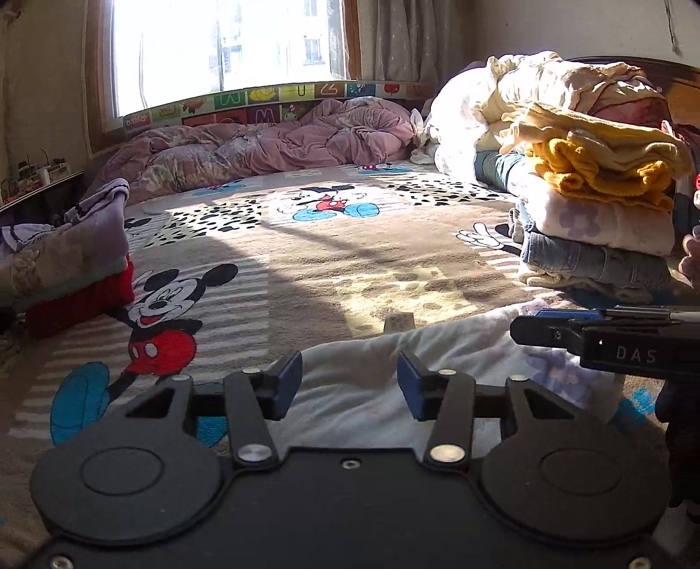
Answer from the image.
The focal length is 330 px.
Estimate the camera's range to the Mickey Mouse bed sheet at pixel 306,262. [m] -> 0.506m
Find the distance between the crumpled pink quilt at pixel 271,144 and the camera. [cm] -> 131.8cm
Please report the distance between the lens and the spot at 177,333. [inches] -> 13.3in
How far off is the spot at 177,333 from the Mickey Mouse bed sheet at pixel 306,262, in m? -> 0.231m
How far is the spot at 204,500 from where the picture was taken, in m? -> 0.044m
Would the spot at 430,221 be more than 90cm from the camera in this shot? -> nope
